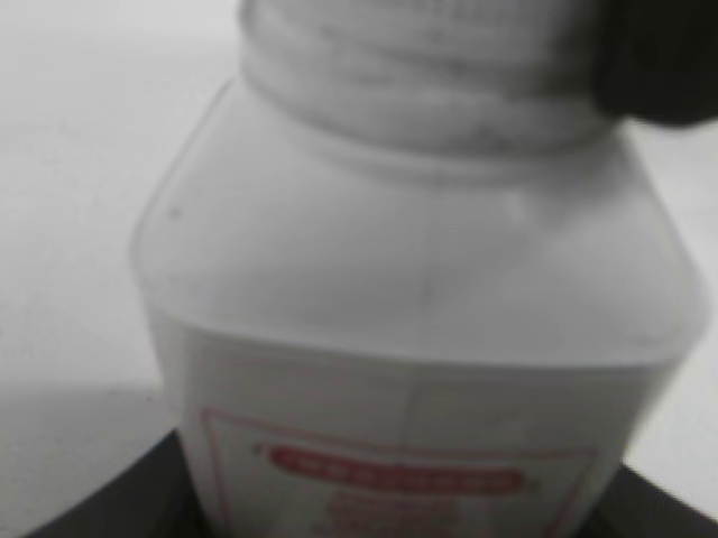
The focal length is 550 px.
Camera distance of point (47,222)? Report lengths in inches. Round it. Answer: about 7 in
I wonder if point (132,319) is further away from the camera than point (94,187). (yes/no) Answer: no
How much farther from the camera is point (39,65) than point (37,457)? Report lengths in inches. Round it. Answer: about 6 in
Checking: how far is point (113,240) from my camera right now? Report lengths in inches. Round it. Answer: about 7 in
